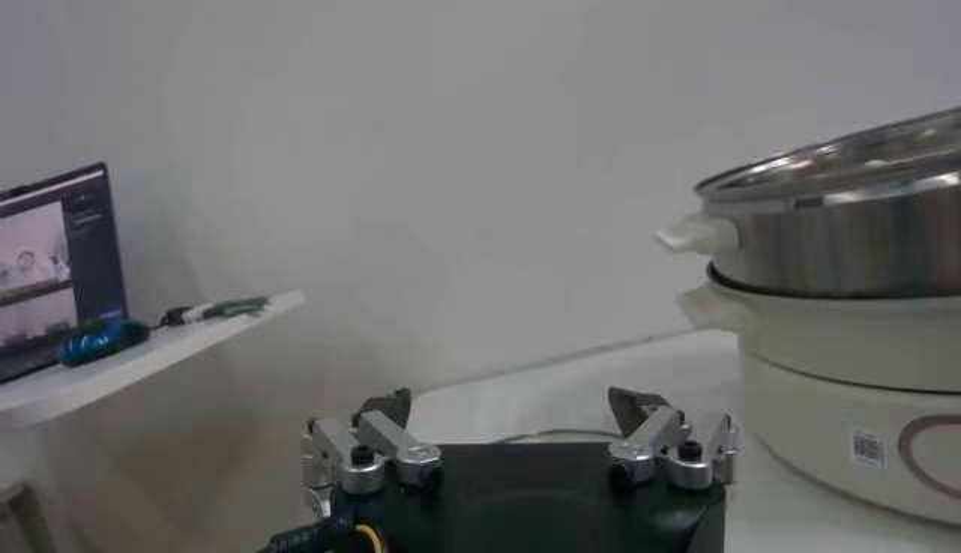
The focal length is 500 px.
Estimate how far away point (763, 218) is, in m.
0.31
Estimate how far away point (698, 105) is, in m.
0.64
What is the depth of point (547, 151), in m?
0.69
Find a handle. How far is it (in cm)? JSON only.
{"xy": [706, 235], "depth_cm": 34.5}
